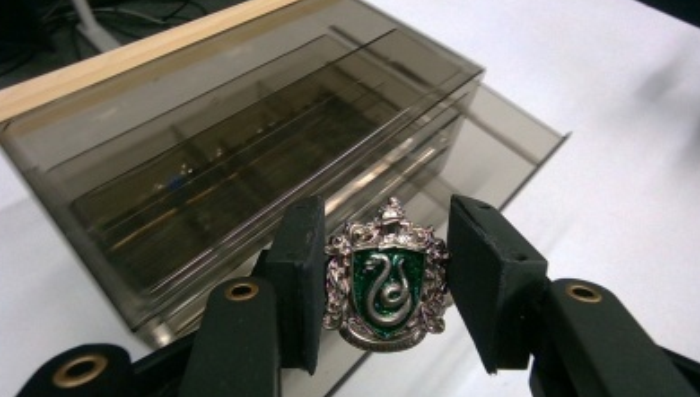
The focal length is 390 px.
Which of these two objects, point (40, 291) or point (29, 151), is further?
point (40, 291)

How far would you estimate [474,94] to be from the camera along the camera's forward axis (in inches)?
9.91

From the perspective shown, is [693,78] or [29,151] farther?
[693,78]

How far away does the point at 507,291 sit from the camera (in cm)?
7.0

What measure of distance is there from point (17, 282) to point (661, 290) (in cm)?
44.8

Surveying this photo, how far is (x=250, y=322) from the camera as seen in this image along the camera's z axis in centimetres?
6.1

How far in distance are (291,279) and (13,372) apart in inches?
9.68

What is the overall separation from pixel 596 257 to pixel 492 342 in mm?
279

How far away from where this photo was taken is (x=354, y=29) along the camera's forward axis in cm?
29.3

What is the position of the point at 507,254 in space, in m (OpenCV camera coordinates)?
(0.029, 0.010, 0.070)

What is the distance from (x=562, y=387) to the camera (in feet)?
0.205

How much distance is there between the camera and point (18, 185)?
28.8 cm

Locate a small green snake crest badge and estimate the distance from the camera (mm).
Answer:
(386, 277), 85 mm

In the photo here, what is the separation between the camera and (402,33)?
0.263m

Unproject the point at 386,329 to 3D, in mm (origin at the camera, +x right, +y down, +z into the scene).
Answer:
(8, 29, 85)

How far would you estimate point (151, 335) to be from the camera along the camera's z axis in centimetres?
14.5

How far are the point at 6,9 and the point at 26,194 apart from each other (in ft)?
4.322
